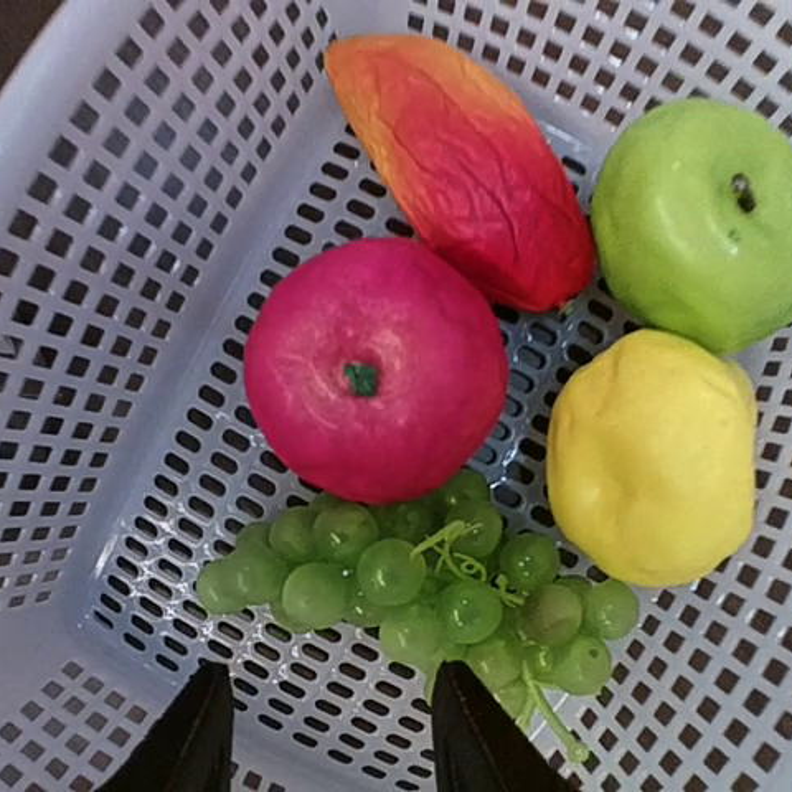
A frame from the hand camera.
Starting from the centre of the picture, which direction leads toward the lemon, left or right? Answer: right
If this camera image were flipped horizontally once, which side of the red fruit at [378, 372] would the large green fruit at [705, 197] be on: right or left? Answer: left
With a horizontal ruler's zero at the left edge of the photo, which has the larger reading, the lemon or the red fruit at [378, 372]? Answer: the lemon
